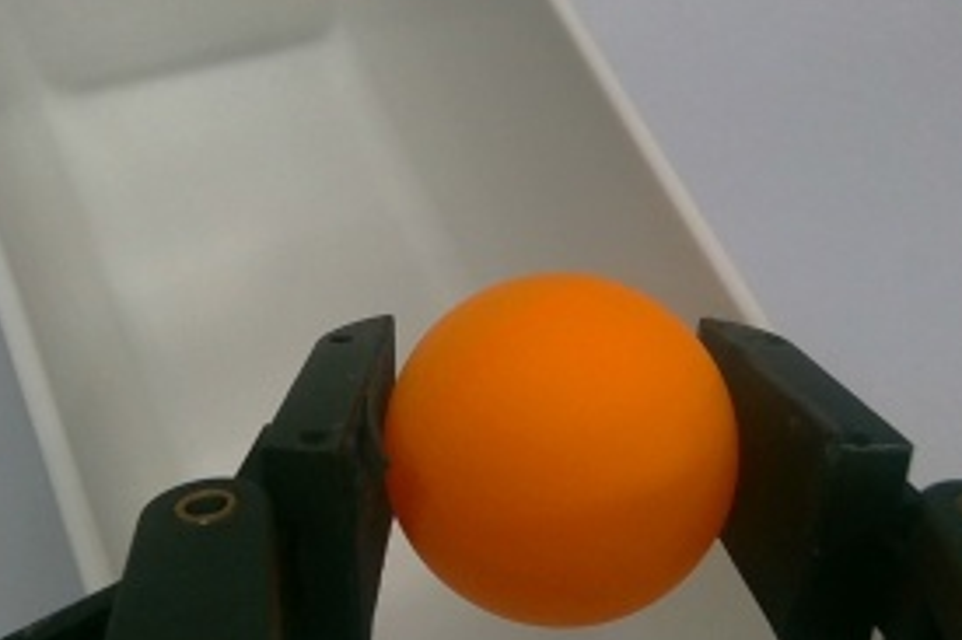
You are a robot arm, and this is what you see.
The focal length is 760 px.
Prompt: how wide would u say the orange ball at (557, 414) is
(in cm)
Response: I'd estimate 4cm.

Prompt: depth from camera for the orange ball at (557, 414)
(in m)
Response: It's about 0.08m away.

